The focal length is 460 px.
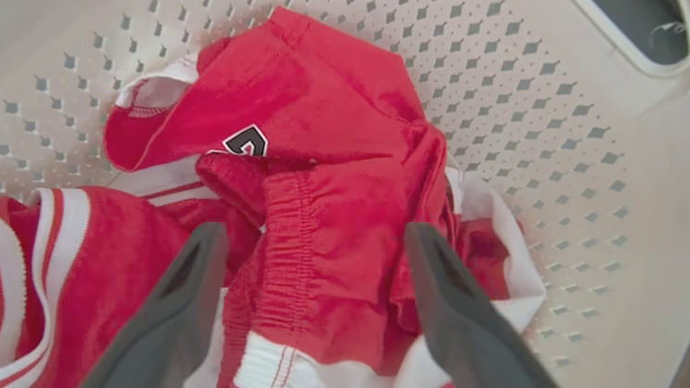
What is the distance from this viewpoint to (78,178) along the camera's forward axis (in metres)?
0.189

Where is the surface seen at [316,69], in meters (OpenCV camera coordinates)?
(-0.012, -0.054, 0.193)

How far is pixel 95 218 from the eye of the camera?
6.46 inches

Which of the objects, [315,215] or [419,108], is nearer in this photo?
[315,215]

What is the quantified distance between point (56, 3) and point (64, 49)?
2.1 centimetres

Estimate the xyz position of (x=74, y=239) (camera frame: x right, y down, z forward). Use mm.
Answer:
(-97, 17, 159)

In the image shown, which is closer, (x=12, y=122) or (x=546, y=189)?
(x=12, y=122)

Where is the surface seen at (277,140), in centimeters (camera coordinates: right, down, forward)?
(-2.7, -2.2, 18.3)

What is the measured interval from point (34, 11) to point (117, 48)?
41 mm

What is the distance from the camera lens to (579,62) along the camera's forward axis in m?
0.187

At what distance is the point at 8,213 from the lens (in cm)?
15.6

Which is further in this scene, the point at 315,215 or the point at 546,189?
the point at 546,189

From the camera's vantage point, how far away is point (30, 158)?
0.562 feet

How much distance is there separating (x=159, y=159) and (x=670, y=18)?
39.6 centimetres

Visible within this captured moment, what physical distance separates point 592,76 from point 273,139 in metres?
0.133

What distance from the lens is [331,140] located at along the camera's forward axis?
187 millimetres

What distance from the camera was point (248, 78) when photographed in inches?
7.28

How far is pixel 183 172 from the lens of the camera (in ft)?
0.635

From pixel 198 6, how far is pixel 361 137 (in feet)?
0.303

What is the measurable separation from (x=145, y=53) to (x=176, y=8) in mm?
23

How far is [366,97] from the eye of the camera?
20.4 cm
